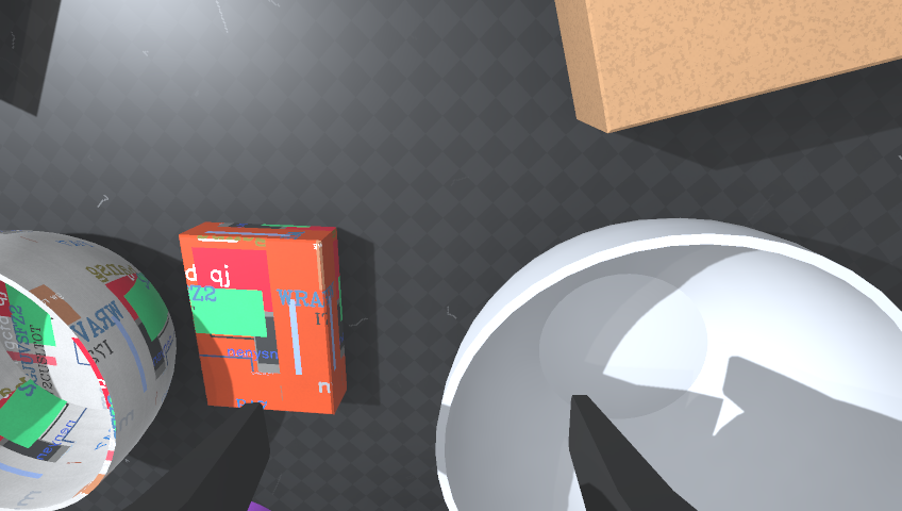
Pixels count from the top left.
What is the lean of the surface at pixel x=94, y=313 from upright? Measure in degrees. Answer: 2
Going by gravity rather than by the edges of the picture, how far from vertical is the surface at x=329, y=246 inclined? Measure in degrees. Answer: 0
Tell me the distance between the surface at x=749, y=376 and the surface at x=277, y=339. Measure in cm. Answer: 19
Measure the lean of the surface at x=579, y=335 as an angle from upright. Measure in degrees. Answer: 90
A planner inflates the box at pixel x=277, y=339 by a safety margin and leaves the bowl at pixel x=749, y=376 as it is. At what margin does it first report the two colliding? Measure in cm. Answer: 6
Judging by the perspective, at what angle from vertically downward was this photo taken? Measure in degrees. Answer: 20
